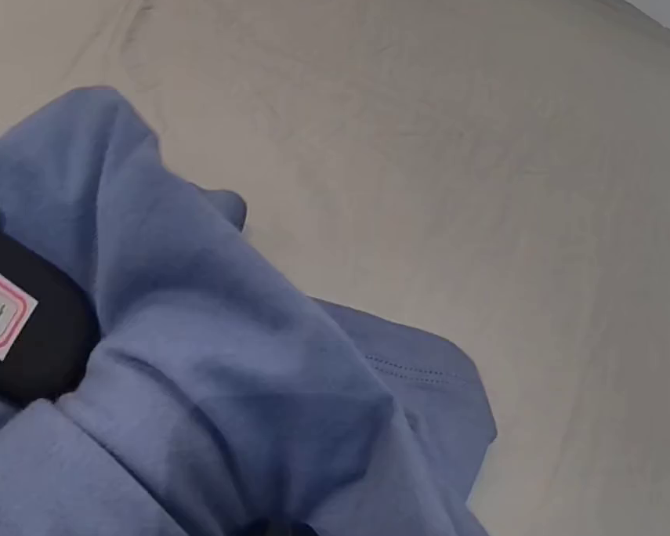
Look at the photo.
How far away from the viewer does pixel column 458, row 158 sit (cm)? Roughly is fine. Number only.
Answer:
22
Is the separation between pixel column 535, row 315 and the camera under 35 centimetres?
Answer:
yes
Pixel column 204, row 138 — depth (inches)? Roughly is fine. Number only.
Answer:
8
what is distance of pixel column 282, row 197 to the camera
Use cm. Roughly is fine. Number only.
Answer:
18
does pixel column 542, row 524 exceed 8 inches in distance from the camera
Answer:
no
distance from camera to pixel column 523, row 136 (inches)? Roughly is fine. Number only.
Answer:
10
